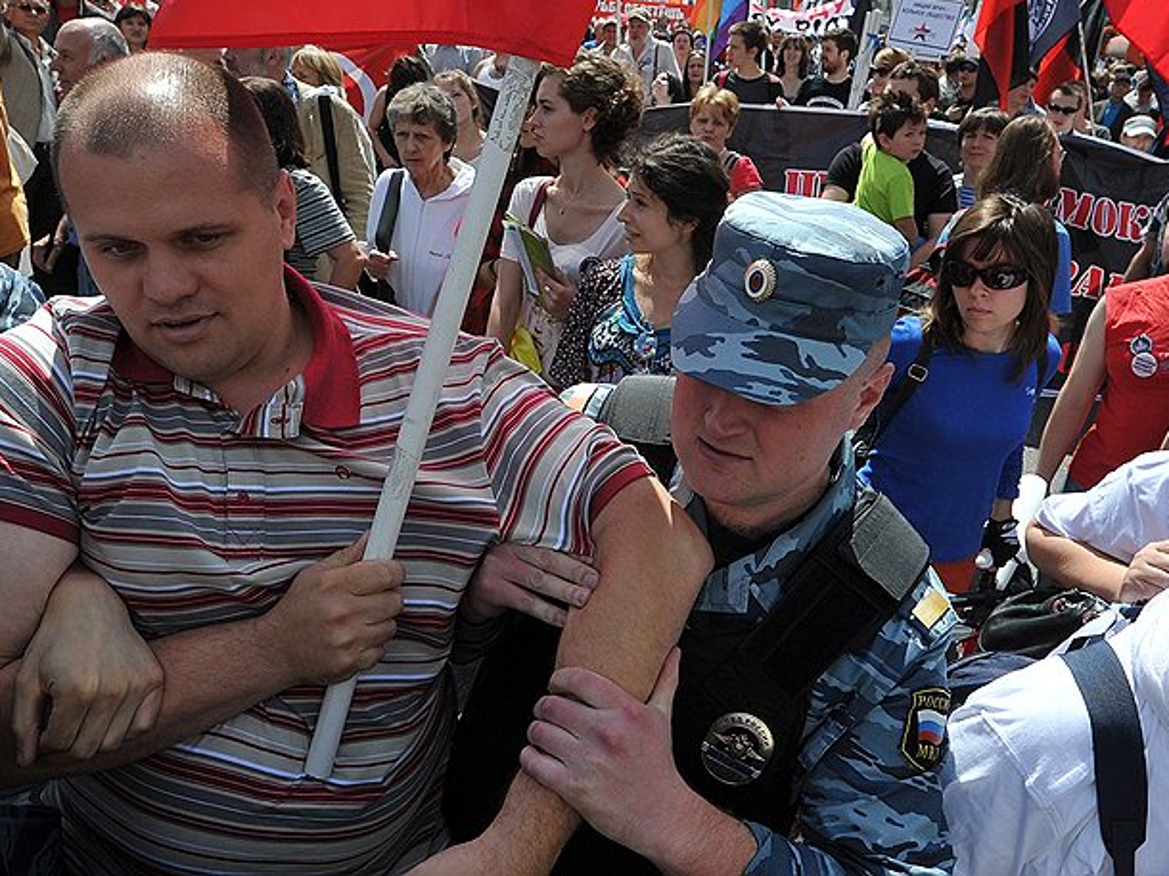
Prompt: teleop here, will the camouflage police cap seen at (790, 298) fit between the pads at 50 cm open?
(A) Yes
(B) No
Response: (A)

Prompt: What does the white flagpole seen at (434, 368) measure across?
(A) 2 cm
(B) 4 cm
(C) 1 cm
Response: (A)

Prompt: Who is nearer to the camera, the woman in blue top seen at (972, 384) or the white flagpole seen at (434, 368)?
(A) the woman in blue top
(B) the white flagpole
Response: (B)

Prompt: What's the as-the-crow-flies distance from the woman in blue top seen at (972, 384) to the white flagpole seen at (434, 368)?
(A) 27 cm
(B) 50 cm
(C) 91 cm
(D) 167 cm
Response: (D)

